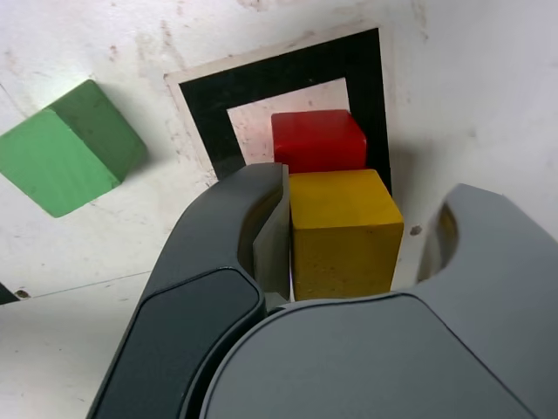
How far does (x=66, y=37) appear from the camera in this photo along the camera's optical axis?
0.15 meters

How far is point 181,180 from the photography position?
19.2cm

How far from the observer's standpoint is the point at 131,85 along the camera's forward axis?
6.35 inches

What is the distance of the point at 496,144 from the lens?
19.0cm

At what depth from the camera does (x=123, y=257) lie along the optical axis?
22.2 cm

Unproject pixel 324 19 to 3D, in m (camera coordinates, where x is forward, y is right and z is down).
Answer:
(0.150, 0.022, -0.084)

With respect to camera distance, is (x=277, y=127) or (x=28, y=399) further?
(x=28, y=399)

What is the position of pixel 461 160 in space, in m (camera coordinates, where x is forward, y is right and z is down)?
(0.195, 0.107, -0.029)

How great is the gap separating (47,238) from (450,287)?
22.8cm

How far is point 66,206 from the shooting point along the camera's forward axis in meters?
0.15

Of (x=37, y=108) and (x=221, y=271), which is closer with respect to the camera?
(x=221, y=271)

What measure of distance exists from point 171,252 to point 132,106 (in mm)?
115

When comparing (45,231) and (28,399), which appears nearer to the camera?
(45,231)

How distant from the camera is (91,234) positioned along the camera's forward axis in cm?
21.1

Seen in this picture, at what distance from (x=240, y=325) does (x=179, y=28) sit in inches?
5.37

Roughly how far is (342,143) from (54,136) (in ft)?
0.38

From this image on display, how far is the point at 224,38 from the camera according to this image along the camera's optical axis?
0.498 ft

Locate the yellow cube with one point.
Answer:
[343, 230]
